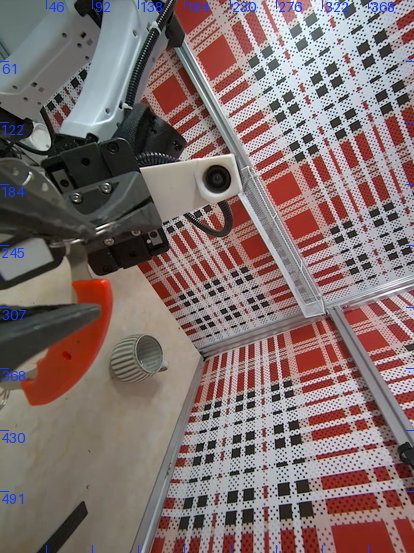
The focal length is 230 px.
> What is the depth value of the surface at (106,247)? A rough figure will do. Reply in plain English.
Around 0.20 m.
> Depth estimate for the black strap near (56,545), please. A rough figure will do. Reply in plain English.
About 0.33 m from the camera.
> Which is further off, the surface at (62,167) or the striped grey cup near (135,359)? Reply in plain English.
The striped grey cup near (135,359) is more distant.
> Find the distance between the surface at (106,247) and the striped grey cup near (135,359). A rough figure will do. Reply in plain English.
Roughly 0.34 m in a straight line.
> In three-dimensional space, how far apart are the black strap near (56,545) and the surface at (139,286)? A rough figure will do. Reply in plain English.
I'd say 0.52 m.
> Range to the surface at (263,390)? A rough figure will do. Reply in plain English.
0.63 m.
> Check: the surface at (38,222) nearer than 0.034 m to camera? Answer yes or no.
no
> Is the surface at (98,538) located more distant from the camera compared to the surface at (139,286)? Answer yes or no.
no
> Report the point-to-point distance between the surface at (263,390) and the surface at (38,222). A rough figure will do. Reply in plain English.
Best guess: 0.68 m.
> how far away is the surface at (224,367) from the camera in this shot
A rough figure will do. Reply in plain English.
About 0.80 m from the camera.
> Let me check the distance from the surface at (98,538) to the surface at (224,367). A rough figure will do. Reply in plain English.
Roughly 0.49 m.
